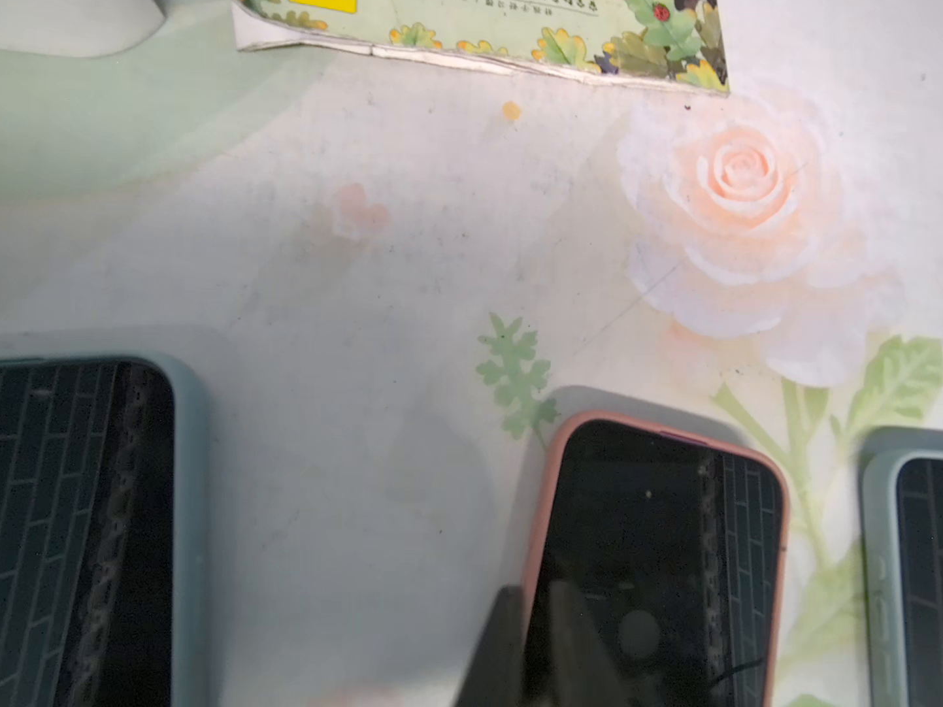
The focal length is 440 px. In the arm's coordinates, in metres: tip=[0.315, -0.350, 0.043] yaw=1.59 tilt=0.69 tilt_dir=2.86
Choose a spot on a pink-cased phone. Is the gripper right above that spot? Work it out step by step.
Pink-cased phone: at (579, 419)
Going straight down, the gripper lands at: (513, 557)
Offset right in the picture ~ 0.017 m
Offset up in the picture ~ 0.035 m
Picture right, in the arm's axes = (cos(yaw), sin(yaw)) = (cos(1.59), sin(1.59)) = (-0.019, 1.000)
Picture up, in the arm's axes = (-sin(yaw), cos(yaw)) = (-1.000, -0.019)
Move = offset right * picture right + offset up * picture up = 0.017 * (-0.019, 1.000) + 0.035 * (-1.000, -0.019) = (-0.035, 0.016) m
Goal = tip + move = (0.315, -0.350) + (-0.035, 0.016) = (0.280, -0.334) m
Length of the move = sqrt((-0.035)**2 + 0.016**2) = 0.038 m
Lined up (within 0.02 m)? 0.038 >= 0.02, so no
